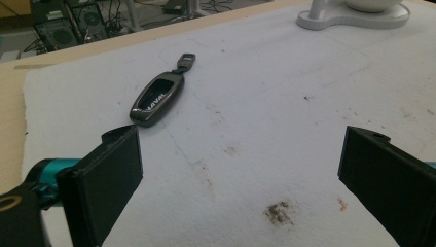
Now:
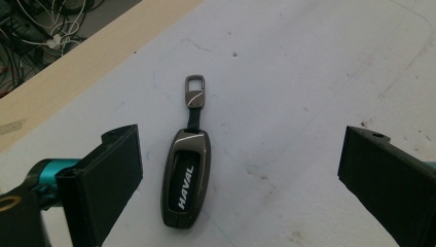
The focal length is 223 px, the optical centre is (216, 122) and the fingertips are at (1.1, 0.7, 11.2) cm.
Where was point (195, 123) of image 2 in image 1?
[178, 71]
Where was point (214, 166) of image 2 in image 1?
[182, 100]
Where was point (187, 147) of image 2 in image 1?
[166, 78]
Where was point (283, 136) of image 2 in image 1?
[241, 93]
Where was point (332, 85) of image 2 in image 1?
[288, 75]
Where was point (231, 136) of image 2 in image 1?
[202, 87]
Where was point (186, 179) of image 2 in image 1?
[158, 98]
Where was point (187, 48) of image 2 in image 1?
[191, 43]
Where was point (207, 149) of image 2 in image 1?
[180, 82]
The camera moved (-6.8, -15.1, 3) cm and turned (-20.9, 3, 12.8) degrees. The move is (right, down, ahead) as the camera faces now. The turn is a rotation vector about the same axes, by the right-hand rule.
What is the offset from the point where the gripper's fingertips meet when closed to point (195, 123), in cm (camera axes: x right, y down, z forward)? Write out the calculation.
Same point in image 1: (178, 71)
Lens distortion: small
With the camera's turn undone = (178, 71) rotated by (20.9, -3, -12.8) degrees = (136, -14)
Shift in y = -14 − 123 = -137 px
Pixels from centre = -14 − 122 = -136 px
Depth = (focal length × move down − pixels from centre × move ahead) / shift = (223 × (-15.1) − (-136) × 3) / (-137) = (-3367.3 − (-408)) / (-137) = -2959.3 / (-137) = 21.6 cm
Right of the camera = (x − centre x) × depth / focal length = (195 − 216) × 21.6 / 223 = -2.0 cm
Down from the camera = (y − centre y) × depth / focal length = (123 − 122) × 21.6 / 223 = 0.1 cm
From the fingertips = (right, down, depth) − fingertips = (-2.0, 0.1, 21.6) − (1.1, 0.7, 11.2) = (-3.1, -0.6, 10.4) cm
If I closed now, would that point be between the fingertips? no
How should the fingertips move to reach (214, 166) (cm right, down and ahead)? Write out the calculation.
Same point in image 1: (182, 100)
Lens distortion: small
With the camera's turn undone = (182, 100) rotated by (20.9, -3, -12.8) degrees = (151, 22)
Shift in y = 22 − 166 = -144 px
Pixels from centre = 22 − 122 = -100 px
Depth = (focal length × move down − pixels from centre × move ahead) / shift = (223 × (-15.1) − (-100) × 3) / (-144) = (-3367.3 − (-300)) / (-144) = -3067.3 / (-144) = 21.3 cm
Right of the camera = (x − centre x) × depth / focal length = (214 − 216) × 21.3 / 223 = -0.2 cm
Down from the camera = (y − centre y) × depth / focal length = (166 − 122) × 21.3 / 223 = 4.2 cm
From the fingertips = (right, down, depth) − fingertips = (-0.2, 4.2, 21.3) − (1.1, 0.7, 11.2) = (-1.3, 3.5, 10.1) cm
If I closed now, would that point be between the fingertips? no
